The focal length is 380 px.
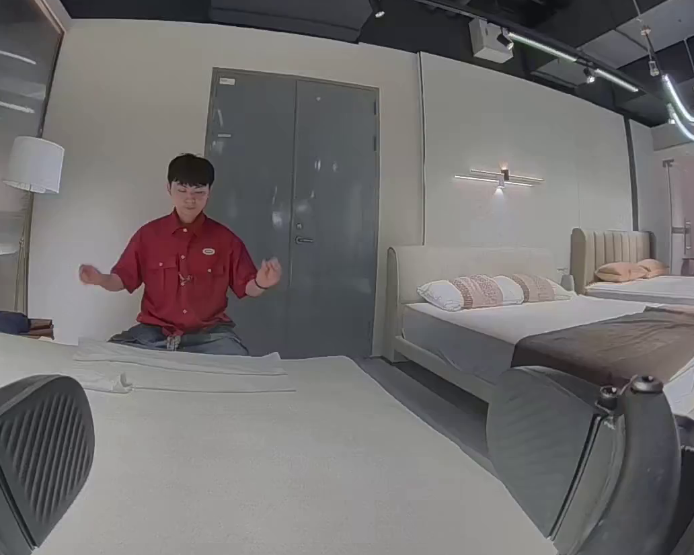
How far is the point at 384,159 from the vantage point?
3142 mm

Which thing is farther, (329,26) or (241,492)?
(329,26)

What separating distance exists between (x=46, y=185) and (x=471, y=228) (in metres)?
3.381

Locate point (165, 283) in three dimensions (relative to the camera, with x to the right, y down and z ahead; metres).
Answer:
(-0.738, 0.047, 1.453)

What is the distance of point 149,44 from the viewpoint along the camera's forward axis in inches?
94.85

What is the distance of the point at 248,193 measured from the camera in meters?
2.805

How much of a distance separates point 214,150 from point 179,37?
1061mm

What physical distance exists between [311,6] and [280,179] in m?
1.425

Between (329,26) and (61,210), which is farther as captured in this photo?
(329,26)

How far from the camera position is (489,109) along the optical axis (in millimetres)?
3441

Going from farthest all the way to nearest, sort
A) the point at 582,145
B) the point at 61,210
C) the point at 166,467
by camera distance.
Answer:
the point at 582,145 → the point at 61,210 → the point at 166,467

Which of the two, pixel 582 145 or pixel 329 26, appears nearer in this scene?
pixel 329 26

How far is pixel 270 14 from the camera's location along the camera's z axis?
2.545 metres

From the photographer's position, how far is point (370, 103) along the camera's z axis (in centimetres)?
306.4

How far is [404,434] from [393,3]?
12.225 feet

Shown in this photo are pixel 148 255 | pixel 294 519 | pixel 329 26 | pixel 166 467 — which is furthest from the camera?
pixel 329 26

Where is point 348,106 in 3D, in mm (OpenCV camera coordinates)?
(42, -1431, 3004)

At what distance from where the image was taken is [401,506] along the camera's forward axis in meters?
0.581

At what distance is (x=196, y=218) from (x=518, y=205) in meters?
3.204

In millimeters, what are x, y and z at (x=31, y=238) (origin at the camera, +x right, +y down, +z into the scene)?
(-2359, -180, 2216)

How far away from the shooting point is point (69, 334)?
2.358 m

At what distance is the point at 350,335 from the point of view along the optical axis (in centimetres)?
317.3

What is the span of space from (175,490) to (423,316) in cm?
231.2
